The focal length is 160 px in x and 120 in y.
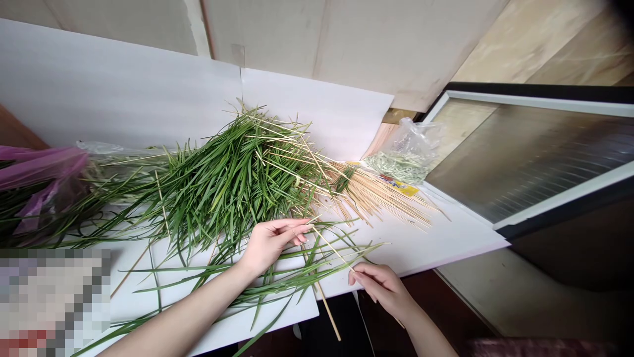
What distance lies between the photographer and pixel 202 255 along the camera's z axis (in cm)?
28.3

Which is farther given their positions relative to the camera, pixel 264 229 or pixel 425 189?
pixel 425 189

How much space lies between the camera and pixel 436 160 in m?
0.637

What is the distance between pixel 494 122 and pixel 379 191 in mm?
452

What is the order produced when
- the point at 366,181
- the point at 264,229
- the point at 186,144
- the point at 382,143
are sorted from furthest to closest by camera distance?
1. the point at 382,143
2. the point at 366,181
3. the point at 186,144
4. the point at 264,229

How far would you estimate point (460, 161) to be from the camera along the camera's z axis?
63.4 centimetres

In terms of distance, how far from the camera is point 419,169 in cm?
64.6

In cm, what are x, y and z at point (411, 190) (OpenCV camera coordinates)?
(37.9, 4.5, 59.3)

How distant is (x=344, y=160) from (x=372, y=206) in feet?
1.198

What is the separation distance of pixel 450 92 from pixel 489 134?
0.230m

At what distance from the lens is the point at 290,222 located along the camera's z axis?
0.271 metres

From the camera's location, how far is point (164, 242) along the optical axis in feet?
0.966

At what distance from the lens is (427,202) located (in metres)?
0.545

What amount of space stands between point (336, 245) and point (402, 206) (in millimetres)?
295

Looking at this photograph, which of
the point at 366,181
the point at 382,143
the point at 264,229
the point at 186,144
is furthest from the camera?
the point at 382,143

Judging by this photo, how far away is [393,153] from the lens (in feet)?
2.086

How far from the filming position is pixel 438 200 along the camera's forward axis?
1.854 ft

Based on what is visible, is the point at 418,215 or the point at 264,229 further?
the point at 418,215

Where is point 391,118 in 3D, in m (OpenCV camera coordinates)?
(0.339, -0.347, 0.662)

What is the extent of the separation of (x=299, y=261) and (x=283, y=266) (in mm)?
30

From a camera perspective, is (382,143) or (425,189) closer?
(425,189)

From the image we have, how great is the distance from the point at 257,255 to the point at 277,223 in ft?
0.207

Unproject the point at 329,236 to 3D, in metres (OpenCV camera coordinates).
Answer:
(0.043, 0.169, 0.361)
